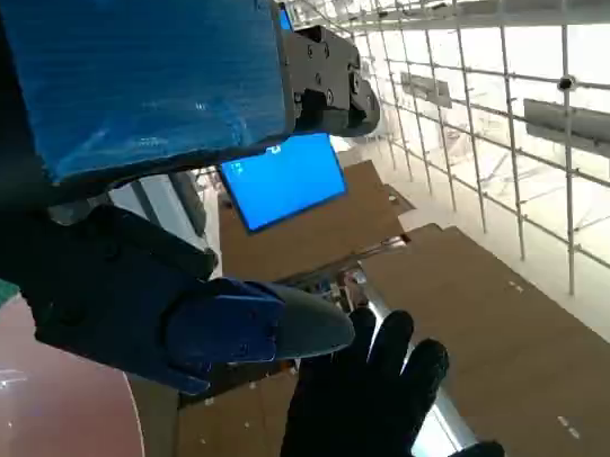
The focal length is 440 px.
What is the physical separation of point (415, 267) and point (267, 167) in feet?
7.535

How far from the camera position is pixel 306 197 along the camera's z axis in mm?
1401

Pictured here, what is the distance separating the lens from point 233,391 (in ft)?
9.372

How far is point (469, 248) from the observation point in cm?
337.4

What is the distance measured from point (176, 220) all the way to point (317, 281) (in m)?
2.711

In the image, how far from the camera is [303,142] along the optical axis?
1.333m

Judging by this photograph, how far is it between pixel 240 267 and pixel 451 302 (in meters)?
1.869

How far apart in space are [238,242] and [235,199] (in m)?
2.851

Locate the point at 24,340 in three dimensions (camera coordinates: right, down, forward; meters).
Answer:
(-0.197, 0.079, 0.304)

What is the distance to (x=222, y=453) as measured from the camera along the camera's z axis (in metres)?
2.506

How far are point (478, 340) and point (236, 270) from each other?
2145 millimetres

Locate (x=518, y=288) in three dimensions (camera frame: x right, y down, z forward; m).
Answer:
(1.361, 0.386, 2.859)

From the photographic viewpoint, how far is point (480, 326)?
2689 millimetres

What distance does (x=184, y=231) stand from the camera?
1.165m

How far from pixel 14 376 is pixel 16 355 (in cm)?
1.8

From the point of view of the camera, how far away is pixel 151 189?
3.619 feet

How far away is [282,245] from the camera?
4049 millimetres

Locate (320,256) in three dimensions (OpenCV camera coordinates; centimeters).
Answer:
(13.6, 24.2, 391.0)
